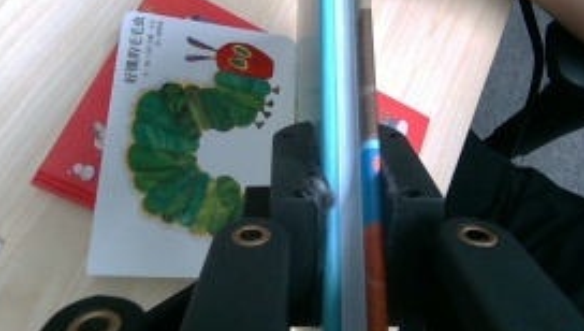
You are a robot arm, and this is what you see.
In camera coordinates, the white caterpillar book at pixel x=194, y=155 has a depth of 12 inches.
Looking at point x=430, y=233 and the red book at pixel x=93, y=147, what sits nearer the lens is point x=430, y=233.
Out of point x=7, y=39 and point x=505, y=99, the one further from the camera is point x=505, y=99.
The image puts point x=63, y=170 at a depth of 12 inches.
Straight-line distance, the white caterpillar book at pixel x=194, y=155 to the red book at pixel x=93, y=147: 3 inches.
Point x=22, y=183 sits 12 inches from the camera.
